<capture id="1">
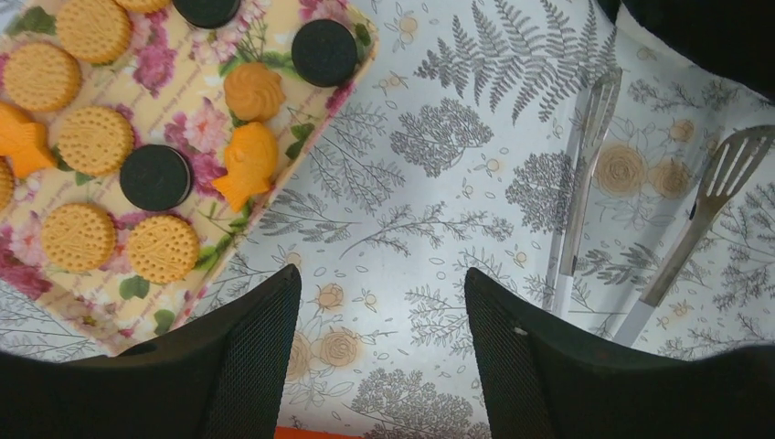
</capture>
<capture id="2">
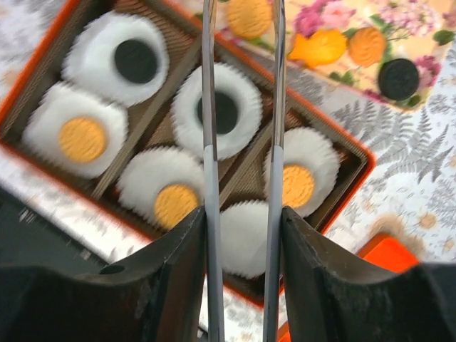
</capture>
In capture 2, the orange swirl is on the right.
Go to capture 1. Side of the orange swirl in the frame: left.
